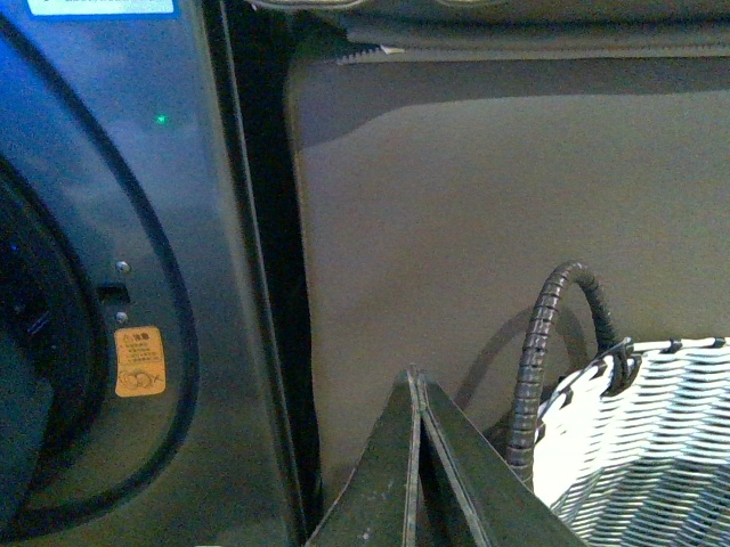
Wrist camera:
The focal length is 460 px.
[INFO] the spot at pixel x=655, y=82 camera depth (centimetres): 24.2
[INFO] the spot at pixel x=414, y=233 depth estimate (centimetres): 28.7
[INFO] the spot at pixel x=708, y=298 ↔ the spot at pixel x=599, y=503 distance (centimetres): 21.9
[INFO] Distance (the spot at pixel x=154, y=236, the spot at pixel x=414, y=233) (centimetres): 15.8
[INFO] foreground pick, the spot at pixel x=708, y=298 vs the spot at pixel x=331, y=64: spot at pixel x=331, y=64
